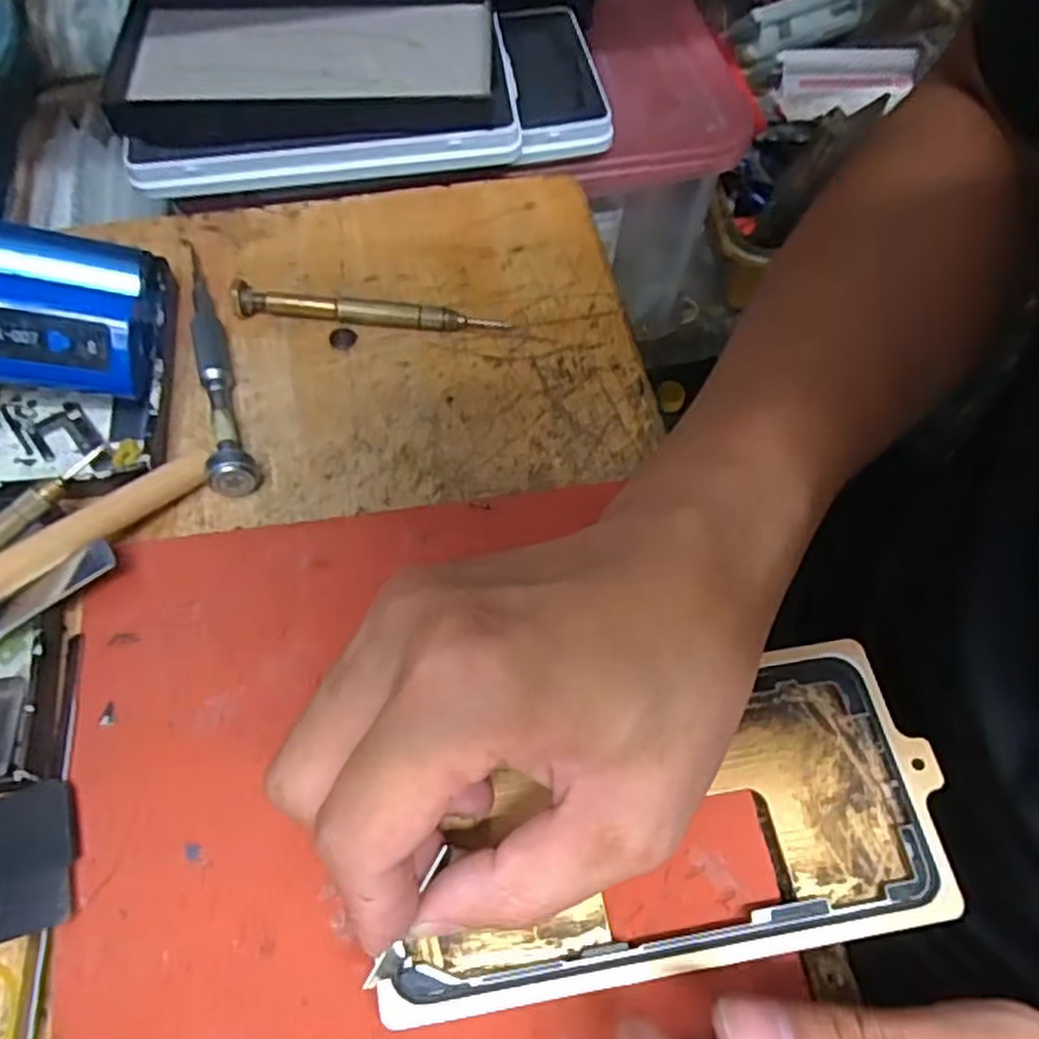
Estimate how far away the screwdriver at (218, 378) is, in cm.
28.2
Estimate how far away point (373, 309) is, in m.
0.291
